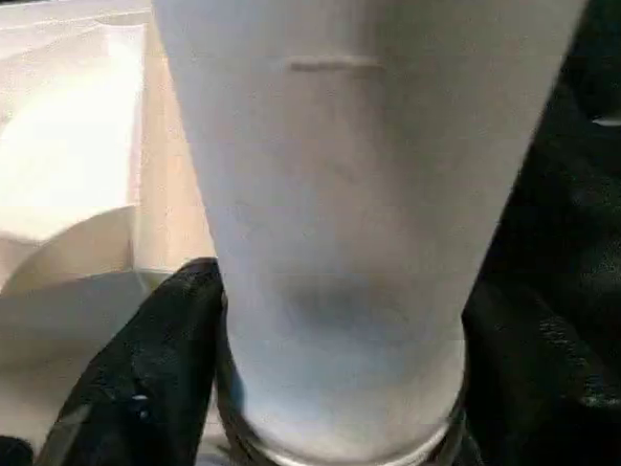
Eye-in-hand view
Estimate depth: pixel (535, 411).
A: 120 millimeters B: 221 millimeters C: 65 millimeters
C

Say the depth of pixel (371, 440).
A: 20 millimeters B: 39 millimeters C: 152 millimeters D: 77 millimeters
D

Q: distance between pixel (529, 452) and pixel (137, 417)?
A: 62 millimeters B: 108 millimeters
A

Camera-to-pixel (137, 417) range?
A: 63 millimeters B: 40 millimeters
A

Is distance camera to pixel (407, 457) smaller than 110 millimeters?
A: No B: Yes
B

